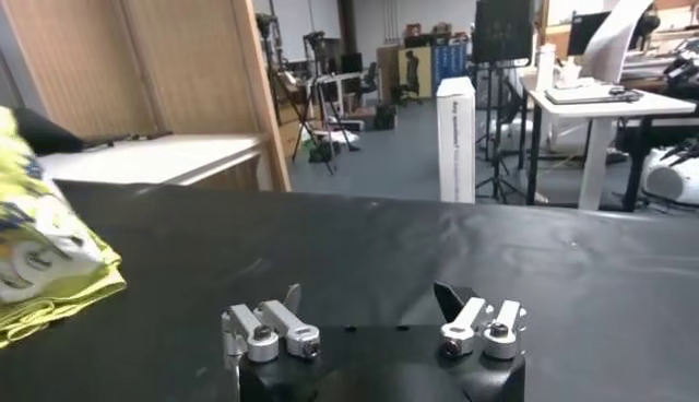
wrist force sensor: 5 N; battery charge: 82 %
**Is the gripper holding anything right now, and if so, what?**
Nothing, it's empty.

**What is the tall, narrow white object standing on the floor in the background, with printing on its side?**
A white cardboard box.

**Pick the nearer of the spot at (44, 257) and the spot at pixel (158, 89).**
the spot at (44, 257)

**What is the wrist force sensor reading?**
5 N

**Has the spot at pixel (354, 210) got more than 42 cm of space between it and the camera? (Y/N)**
Y.

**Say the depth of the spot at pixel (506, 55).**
I'd say 195.5 cm.

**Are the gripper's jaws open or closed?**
The gripper is open.

